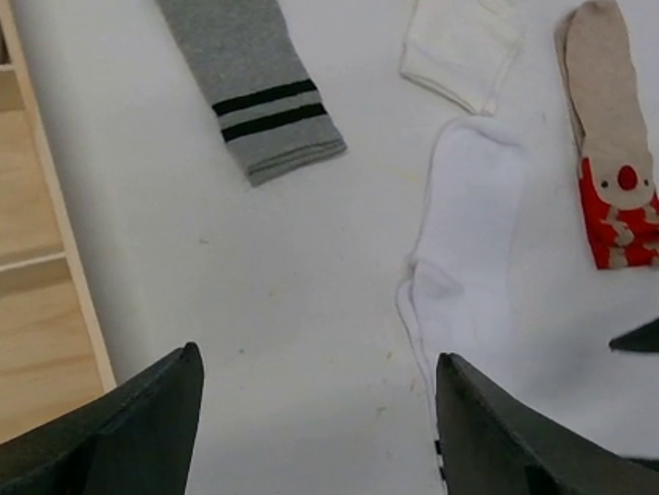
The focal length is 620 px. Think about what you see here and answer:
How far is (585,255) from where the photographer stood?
51.7 cm

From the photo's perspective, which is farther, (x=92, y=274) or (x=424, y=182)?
(x=424, y=182)

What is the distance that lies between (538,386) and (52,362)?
1.124ft

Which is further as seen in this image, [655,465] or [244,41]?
[244,41]

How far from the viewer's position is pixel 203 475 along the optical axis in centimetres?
36.9

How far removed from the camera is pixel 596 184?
528mm

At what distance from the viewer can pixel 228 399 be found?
1.266ft

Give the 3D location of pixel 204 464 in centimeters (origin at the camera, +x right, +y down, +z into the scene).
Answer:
(-7.6, 13.2, 37.1)

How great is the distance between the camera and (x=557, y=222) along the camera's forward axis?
0.51 meters

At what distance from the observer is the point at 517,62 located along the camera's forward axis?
0.54 metres

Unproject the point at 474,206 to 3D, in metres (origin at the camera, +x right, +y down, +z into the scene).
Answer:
(0.113, -0.032, 0.483)

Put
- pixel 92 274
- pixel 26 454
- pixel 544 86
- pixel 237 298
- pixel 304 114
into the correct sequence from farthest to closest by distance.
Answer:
pixel 544 86 > pixel 304 114 > pixel 237 298 > pixel 92 274 > pixel 26 454

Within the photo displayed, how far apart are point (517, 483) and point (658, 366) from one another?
1.676 ft

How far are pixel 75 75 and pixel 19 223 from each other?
106 millimetres

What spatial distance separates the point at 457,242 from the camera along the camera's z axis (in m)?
0.47

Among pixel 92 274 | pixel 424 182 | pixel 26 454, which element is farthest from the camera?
pixel 424 182

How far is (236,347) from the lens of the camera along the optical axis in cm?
39.7

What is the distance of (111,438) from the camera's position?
0.299 feet

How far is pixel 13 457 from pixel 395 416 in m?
0.36

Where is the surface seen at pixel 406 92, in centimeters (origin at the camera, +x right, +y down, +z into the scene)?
(6.1, -12.1, 49.4)

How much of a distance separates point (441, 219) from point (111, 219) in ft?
0.77

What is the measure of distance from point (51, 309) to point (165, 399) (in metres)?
0.28

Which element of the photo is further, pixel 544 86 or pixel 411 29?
pixel 544 86
